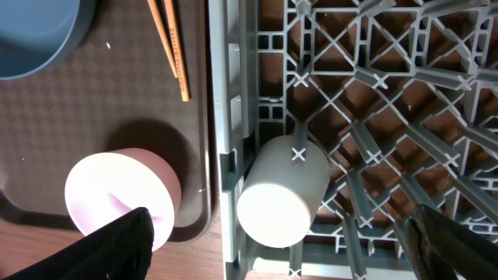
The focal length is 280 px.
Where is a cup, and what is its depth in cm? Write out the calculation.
Location: (278, 193)
Endpoints: (260, 242), (307, 139)
Span in the image = sqrt((307 - 260)**2 + (242 - 139)**2) = 113 px
True span ~ 9.0 cm
Depth = focal length * true span / span in the image = 280 * 9.0 / 113 = 22.3 cm
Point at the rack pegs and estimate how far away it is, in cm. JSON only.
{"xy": [432, 144], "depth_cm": 23.5}
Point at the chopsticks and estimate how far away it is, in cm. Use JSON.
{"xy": [176, 37], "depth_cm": 27.5}
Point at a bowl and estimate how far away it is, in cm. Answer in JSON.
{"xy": [117, 193], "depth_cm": 33.0}
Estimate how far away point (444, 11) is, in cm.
20.9
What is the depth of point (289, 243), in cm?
21.7
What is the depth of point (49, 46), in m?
0.30
